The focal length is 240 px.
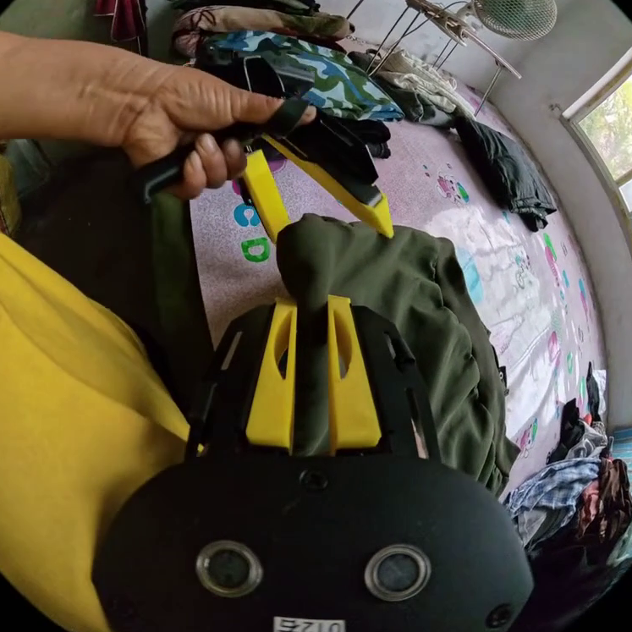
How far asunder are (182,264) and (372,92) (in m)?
0.46

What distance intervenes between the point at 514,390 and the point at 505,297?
0.773 feet

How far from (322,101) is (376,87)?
0.555 ft

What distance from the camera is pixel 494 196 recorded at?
581mm

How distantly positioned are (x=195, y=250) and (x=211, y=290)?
6.3 centimetres

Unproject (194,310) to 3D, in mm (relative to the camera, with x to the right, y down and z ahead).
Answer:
(-159, -6, 285)

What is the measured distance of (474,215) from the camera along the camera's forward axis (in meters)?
0.52

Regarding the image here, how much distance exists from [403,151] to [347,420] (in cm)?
65.1

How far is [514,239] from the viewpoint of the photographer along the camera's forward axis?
0.58 m

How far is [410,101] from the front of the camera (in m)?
0.50

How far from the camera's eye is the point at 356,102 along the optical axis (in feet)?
0.97

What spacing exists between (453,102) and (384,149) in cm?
48.8

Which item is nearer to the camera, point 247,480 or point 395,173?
point 247,480

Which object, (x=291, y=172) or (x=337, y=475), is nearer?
(x=337, y=475)

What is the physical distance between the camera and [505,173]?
52.4 cm

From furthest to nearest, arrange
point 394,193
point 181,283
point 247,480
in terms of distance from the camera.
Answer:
point 394,193 > point 181,283 > point 247,480

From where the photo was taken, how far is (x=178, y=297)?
282mm

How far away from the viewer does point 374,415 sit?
6.7cm

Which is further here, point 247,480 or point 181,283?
point 181,283

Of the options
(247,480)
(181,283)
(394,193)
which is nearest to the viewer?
(247,480)

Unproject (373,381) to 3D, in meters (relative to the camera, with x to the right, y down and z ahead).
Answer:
(0.019, 0.022, 0.077)

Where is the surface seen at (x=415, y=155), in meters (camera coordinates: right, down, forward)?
(0.267, -0.415, 0.501)

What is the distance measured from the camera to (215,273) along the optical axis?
0.30 metres
